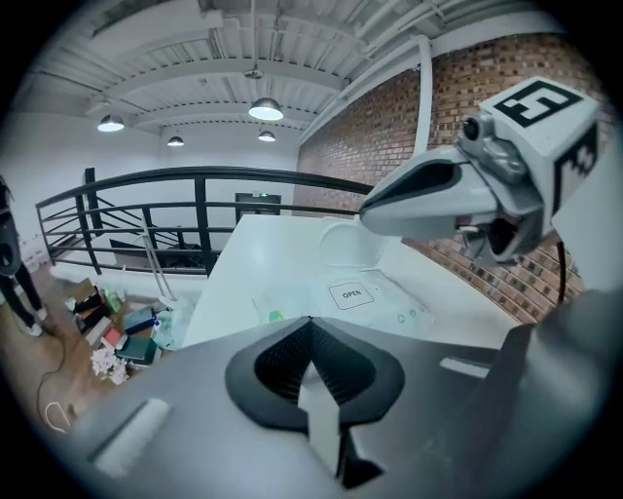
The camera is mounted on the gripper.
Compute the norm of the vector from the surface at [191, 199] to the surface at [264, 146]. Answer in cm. 361.1 centimetres
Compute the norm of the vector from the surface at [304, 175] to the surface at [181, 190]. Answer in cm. 637.5 centimetres
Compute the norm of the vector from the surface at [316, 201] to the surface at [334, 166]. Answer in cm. 106.0 centimetres
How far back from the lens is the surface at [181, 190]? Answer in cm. 445.7 centimetres
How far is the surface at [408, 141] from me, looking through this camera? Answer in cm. 105.5 centimetres
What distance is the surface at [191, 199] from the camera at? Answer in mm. 4783 millimetres
